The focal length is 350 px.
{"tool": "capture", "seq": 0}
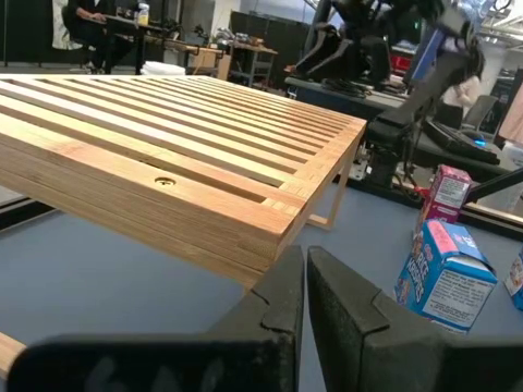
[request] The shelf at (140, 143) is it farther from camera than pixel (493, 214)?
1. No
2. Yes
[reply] 1
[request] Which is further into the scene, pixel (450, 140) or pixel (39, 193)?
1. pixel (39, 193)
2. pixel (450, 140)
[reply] 2
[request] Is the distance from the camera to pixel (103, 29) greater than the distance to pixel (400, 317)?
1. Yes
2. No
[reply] 1
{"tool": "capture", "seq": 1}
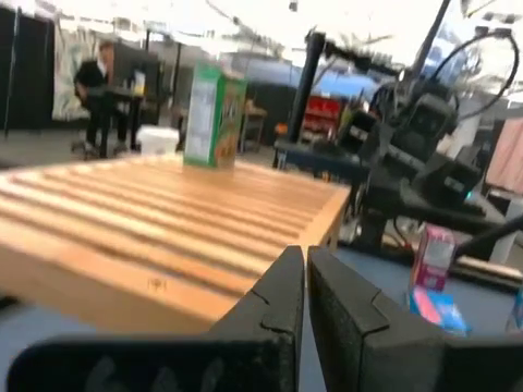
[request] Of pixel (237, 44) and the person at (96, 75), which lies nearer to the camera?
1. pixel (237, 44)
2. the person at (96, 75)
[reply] 2
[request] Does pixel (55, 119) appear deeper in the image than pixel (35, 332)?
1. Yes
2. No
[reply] 1
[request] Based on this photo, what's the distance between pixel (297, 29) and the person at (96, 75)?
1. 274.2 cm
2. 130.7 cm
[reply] 1
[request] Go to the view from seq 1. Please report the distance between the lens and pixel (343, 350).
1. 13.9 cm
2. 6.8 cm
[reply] 2
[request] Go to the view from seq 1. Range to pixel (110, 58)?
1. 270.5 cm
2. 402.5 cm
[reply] 2
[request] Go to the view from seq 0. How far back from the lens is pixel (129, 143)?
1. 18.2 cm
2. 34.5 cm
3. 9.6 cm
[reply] 1
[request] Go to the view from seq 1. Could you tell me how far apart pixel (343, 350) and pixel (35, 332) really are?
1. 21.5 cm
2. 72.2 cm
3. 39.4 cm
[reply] 3
